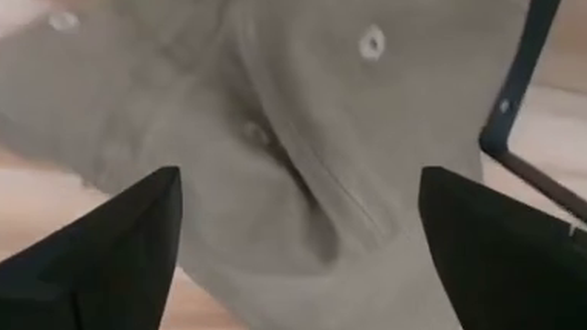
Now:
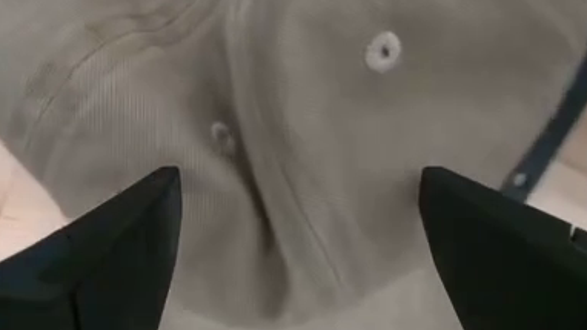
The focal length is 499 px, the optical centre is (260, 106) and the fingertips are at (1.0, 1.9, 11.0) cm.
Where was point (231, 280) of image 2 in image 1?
[290, 245]
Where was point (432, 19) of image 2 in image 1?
[404, 9]
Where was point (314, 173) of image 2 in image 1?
[341, 150]
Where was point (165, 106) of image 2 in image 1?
[208, 122]
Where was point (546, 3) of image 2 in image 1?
out of view
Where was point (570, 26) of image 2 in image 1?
out of view
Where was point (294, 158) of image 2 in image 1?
[324, 144]
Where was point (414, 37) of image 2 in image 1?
[393, 27]
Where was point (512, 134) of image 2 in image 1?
[486, 84]
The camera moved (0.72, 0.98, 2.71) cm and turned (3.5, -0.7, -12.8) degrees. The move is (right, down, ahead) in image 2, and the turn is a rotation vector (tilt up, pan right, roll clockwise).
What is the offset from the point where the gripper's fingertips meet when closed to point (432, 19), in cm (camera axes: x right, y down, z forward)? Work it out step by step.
Match in image 1: (404, 9)
Lens distortion: small
With the camera's turn undone = (404, 9) rotated by (-3.5, 0.7, 12.8) degrees = (424, 74)
Shift in y = 74 - 19 = 55 px
Pixels from centre = 74 - 106 = -32 px
Depth = (focal length · move down - pixels from centre · move ahead) / shift = (499 · 0.98 - (-32) · 2.71) / 55 = (489.02 - (-86.72)) / 55 = 575.74 / 55 = 10.5 cm
Right of the camera = (x - centre x) · depth / focal length = (432 - 260) · 10.5 / 499 = 3.6 cm
Down from the camera = (y - centre y) · depth / focal length = (19 - 106) · 10.5 / 499 = -1.8 cm
From the fingertips = (right, down, depth) - fingertips = (3.6, -1.8, 10.5) - (1.0, 1.9, 11.0) = (2.6, -3.7, -0.5) cm
Is that point where the fingertips would close? no
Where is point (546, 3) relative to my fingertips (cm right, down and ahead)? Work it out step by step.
Match in image 1: out of view, so can't triangulate
Depth by eye ≈ 11.3 cm
Right of the camera = (x - centre x) · depth / focal length = (546 - 260) · 11.3 / 499 = 6.5 cm
Down from the camera = (y - centre y) · depth / focal length = (3 - 106) · 11.3 / 499 = -2.3 cm
From the fingertips = (right, down, depth) - fingertips = (6.5, -2.3, 11.3) - (1.0, 1.9, 11.0) = (5.5, -4.2, 0.3) cm
Is that point where the fingertips would close? no
